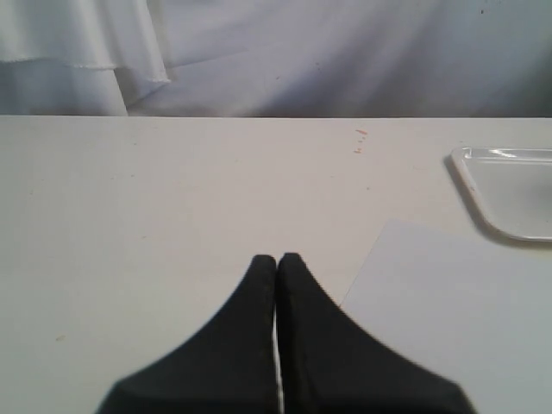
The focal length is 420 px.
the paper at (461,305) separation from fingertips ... 11.1in.
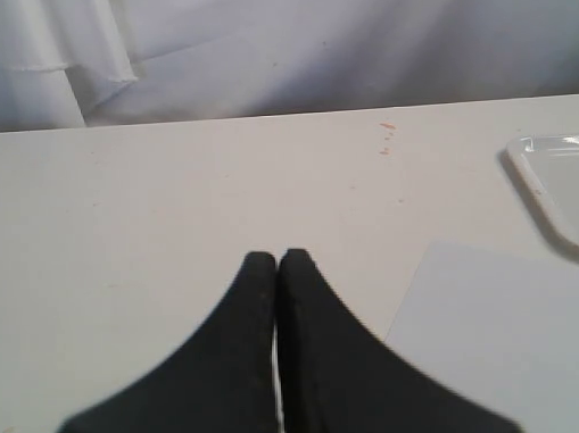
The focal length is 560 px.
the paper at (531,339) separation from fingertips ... 11.7in.
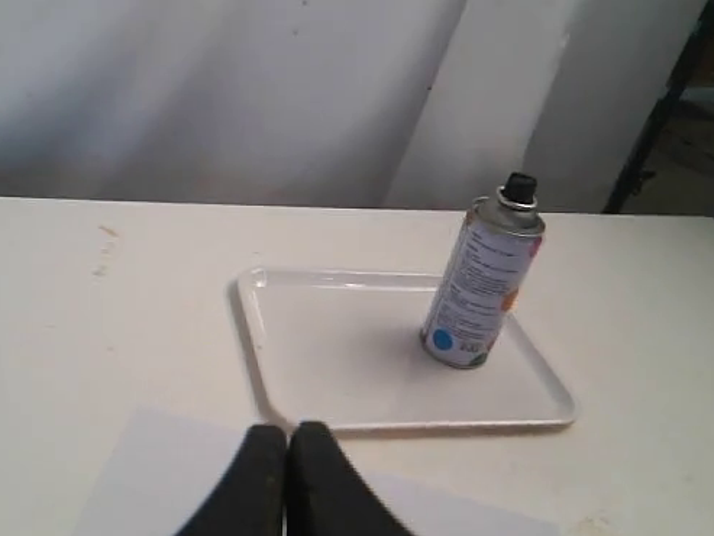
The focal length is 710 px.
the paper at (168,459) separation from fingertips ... 14.3in.
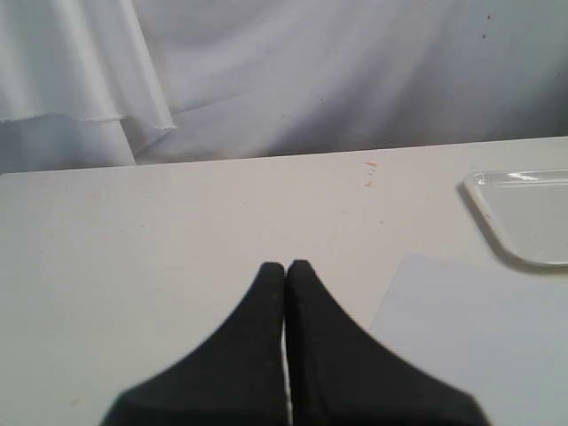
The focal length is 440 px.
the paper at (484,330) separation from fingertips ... 11.7in.
